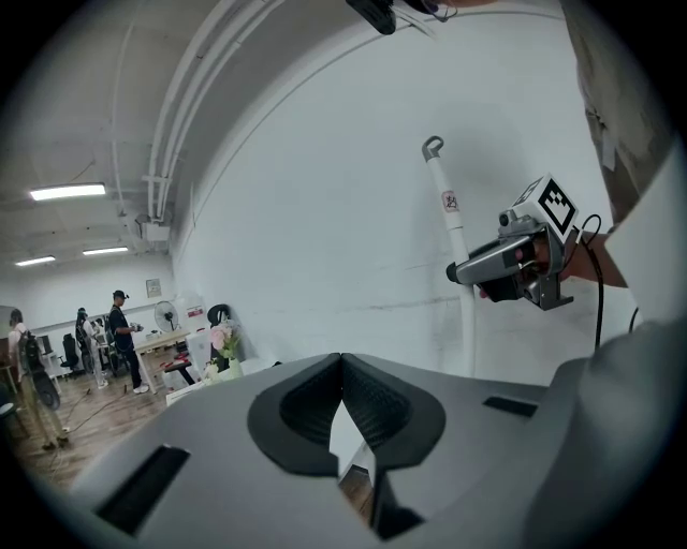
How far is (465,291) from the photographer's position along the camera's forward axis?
171 mm

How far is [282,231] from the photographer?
0.645 metres

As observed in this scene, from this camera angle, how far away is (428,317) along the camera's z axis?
15.29 inches

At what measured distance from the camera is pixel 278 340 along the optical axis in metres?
0.766

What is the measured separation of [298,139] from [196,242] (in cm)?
176.4

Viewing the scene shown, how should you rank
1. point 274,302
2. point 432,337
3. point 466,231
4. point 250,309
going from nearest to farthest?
point 466,231 → point 432,337 → point 274,302 → point 250,309

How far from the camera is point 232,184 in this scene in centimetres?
88.5

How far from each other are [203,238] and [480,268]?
1.966 metres

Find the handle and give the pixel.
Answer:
(451,232)

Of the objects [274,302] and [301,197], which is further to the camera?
[274,302]

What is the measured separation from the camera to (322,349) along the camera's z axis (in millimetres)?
606

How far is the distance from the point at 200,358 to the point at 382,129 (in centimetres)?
244.0

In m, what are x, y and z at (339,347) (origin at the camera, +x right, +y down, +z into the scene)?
(-0.009, 0.266, 0.558)

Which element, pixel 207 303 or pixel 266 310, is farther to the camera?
pixel 207 303

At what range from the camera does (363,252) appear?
46.7 centimetres

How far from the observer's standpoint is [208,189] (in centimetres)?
116.4

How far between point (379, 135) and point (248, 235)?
0.774m

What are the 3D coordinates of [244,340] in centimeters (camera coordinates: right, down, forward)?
(-70.1, 47.1, 101.4)
